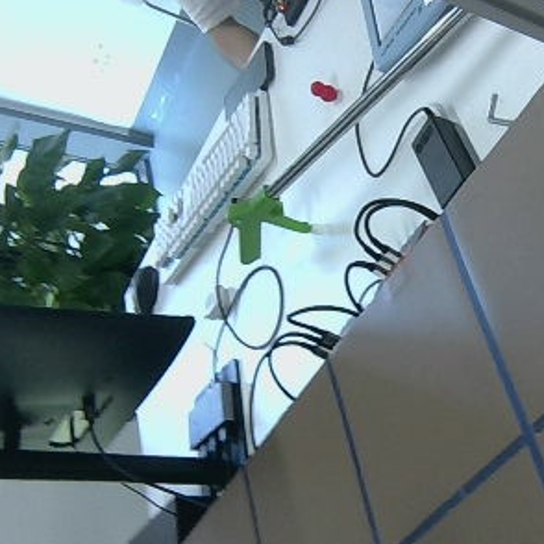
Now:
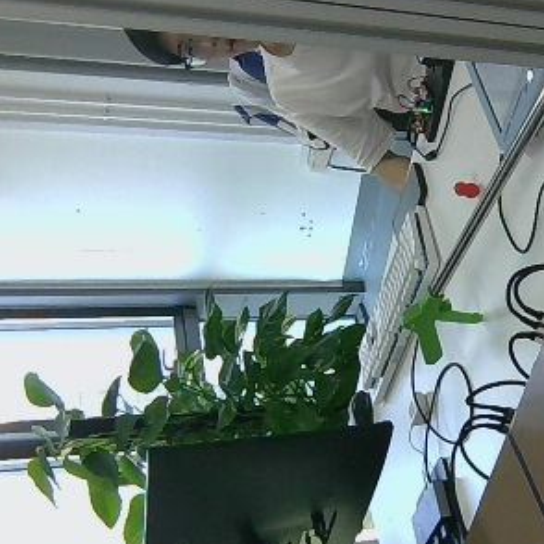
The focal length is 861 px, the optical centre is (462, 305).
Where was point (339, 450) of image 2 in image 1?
[129, 338]
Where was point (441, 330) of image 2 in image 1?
[265, 232]
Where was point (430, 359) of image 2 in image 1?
[246, 259]
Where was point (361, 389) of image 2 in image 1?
[150, 264]
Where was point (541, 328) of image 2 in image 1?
[384, 262]
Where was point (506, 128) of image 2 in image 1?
[386, 43]
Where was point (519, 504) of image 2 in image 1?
[324, 432]
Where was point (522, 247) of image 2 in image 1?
[375, 170]
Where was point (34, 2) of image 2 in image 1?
out of view
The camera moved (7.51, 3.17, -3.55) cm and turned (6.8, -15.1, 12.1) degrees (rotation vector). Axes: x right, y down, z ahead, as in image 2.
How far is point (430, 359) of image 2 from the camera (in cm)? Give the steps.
Match in image 1: (246, 259)
Lens distortion: small
With the camera's turn undone = (246, 259) rotated by (-6.8, 15.1, -12.1) degrees = (482, 382)
Shift in x = 482 − 430 = 52 px
Pixels from centre = 482 − 462 = 20 px
Depth = (focal length × move right − pixels from centre × move ahead) / shift = (861 × 7.51 − 20 × (-3.55)) / 52 = (6466.11 − (-71)) / 52 = 6537.11 / 52 = 125.7 cm
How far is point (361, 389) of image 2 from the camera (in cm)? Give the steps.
Match in image 1: (150, 264)
Lens distortion: small
With the camera's turn undone = (150, 264) rotated by (-6.8, 15.1, -12.1) degrees = (396, 405)
Shift in x = 396 − 361 = 35 px
Pixels from centre = 396 − 462 = -66 px
Depth = (focal length × move right − pixels from centre × move ahead) / shift = (861 × 7.51 − (-66) × (-3.55)) / 35 = (6466.11 − 234.3) / 35 = 6231.81 / 35 = 178.1 cm
